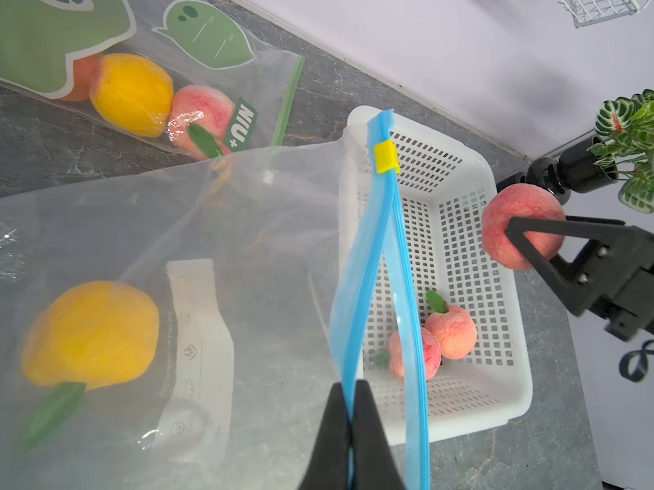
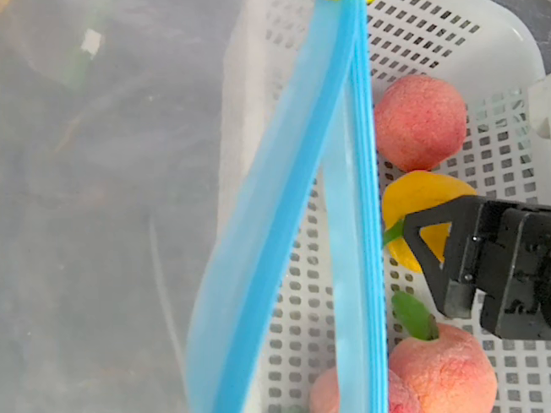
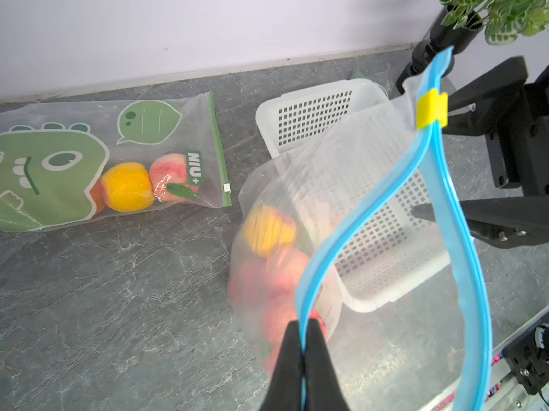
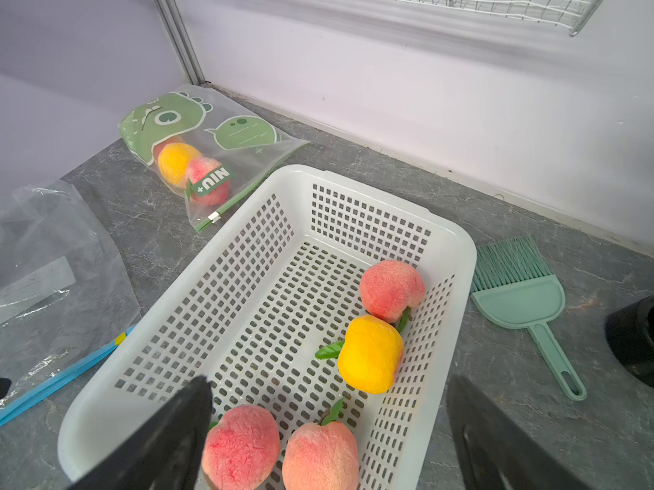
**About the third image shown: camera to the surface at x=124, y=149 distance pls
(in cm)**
The surface at x=124, y=149 sits 39.5 centimeters from the camera.

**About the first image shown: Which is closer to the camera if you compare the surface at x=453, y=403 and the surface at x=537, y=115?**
Between the surface at x=453, y=403 and the surface at x=537, y=115, the one more in the foreground is the surface at x=453, y=403.

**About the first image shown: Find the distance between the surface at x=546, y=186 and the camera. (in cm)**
The distance from the camera to the surface at x=546, y=186 is 52.0 centimeters.

